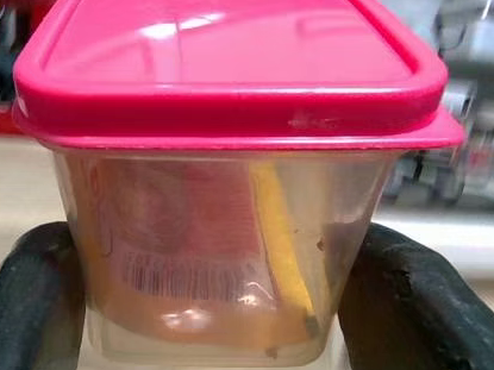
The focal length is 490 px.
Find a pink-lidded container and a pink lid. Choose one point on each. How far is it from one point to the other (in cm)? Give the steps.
Pink-lidded container: at (226, 102), depth ≈ 6.0 cm
Pink lid: at (248, 51), depth ≈ 7.4 cm
Difference in the image plane ≈ 1.1 cm
Depth difference = 7.4 - 6.0 = 1.4 cm
Distance = √(difference in the image plane² + depth difference²) = √(1.1² + 1.4²) = 1.8 cm
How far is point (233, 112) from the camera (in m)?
0.061
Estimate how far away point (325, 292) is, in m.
0.087
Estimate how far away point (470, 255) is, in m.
0.445
